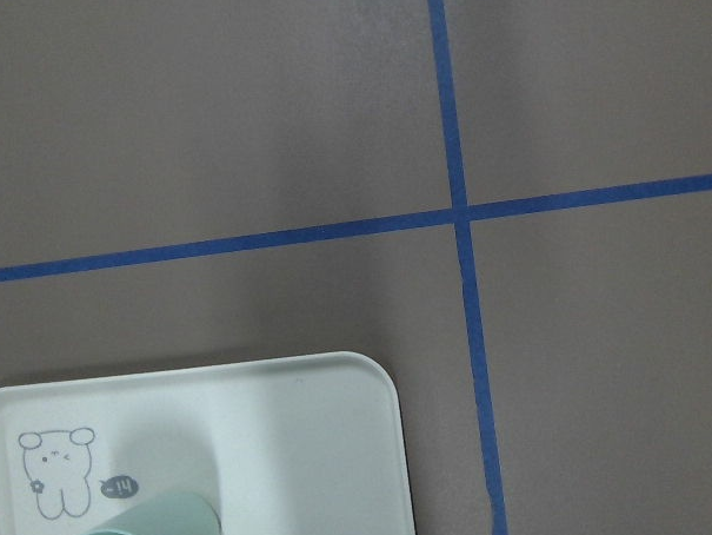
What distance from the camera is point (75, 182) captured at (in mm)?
396

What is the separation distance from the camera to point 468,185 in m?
0.359

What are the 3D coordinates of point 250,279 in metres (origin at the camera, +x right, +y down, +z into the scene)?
(-0.074, 0.009, 0.378)

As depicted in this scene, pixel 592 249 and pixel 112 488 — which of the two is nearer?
pixel 592 249

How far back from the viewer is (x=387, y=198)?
14.40 inches

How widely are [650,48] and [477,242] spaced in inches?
6.46

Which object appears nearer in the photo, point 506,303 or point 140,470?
point 506,303

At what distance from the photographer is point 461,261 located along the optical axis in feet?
1.178

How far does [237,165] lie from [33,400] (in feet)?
0.740

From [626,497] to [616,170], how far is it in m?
0.210

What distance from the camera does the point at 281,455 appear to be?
371 mm

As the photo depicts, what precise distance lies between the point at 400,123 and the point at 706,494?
308 millimetres

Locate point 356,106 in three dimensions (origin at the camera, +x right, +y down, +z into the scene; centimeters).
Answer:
(0.0, -10.9, 36.9)

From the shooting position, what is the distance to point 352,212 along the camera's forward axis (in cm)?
36.9

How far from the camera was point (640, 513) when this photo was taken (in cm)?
34.2

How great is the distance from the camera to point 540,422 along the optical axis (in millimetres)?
351

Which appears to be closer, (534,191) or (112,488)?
(534,191)

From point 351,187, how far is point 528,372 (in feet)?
0.557

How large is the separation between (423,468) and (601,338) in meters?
0.144

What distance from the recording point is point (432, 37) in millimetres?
363

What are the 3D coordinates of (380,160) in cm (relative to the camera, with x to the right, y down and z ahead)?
(1.7, -7.2, 36.7)
